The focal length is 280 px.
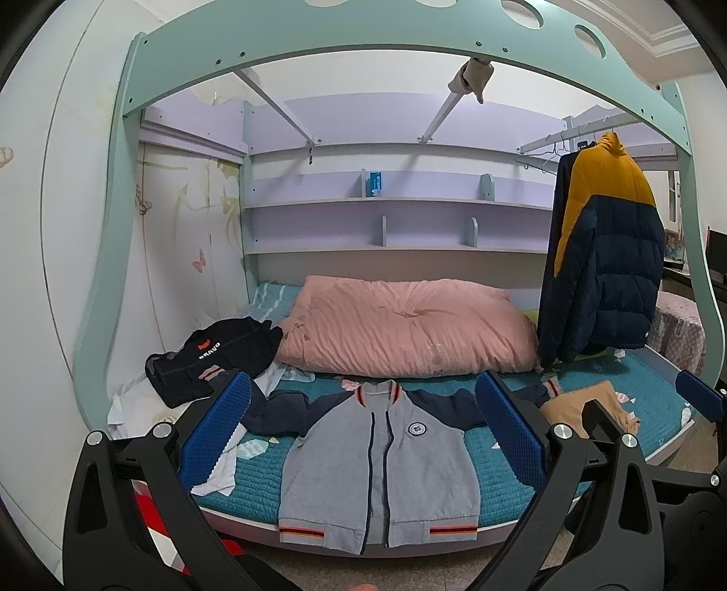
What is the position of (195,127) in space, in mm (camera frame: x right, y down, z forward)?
(-641, -627, 771)

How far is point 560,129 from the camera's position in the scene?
45.17 inches

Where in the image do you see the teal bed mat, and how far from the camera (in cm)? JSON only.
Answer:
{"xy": [255, 481], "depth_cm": 49.7}

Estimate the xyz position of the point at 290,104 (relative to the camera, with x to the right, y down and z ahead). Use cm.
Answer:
(-39.5, -101.2, 120.3)

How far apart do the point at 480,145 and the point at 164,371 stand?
1722mm

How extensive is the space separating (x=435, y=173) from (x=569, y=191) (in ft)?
2.568

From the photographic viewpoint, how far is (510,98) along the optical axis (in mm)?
1136

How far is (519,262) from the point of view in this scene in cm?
135.6

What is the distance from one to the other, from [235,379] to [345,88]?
1.554 m

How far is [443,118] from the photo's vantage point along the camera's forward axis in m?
0.879

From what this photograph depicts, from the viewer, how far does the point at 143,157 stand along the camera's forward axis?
587mm

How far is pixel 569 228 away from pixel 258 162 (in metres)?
1.468

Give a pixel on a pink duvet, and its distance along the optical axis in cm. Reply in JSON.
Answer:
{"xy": [405, 331], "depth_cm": 92.7}

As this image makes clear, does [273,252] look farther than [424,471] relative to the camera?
Yes

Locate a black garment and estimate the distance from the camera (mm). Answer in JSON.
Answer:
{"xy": [214, 353], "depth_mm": 837}

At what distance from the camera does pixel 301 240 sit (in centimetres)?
142.7

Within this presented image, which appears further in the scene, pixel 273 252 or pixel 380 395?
pixel 273 252

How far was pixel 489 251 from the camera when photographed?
1.351 m

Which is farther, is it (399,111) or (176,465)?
(399,111)

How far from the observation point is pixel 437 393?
85.4 centimetres
